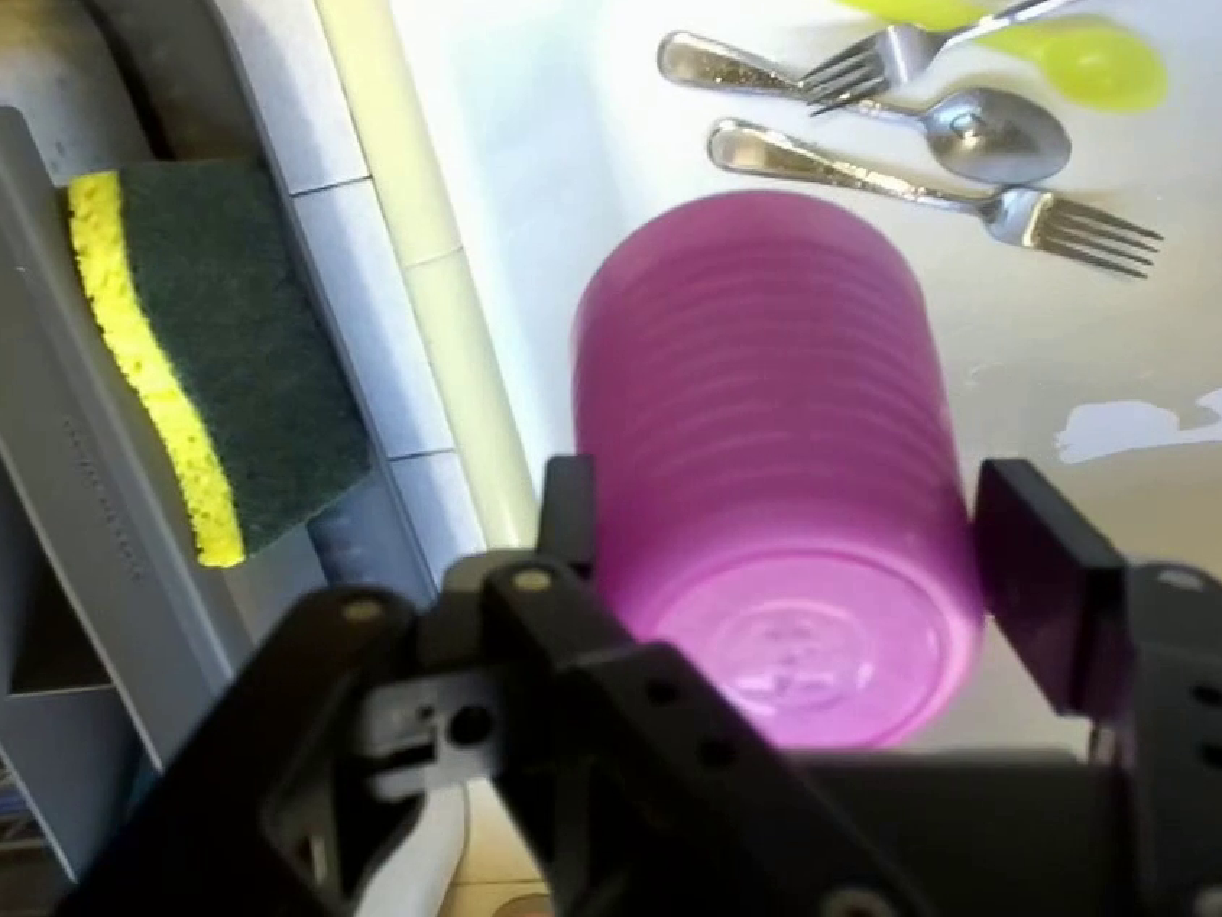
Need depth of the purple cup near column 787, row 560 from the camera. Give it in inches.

5.7in from the camera.

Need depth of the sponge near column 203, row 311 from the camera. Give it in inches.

12.1in from the camera.

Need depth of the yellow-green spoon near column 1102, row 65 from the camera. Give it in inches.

18.7in from the camera.

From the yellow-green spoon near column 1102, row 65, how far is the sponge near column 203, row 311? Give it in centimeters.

Around 40.1cm.

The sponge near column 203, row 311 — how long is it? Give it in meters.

It measures roughly 0.116m.

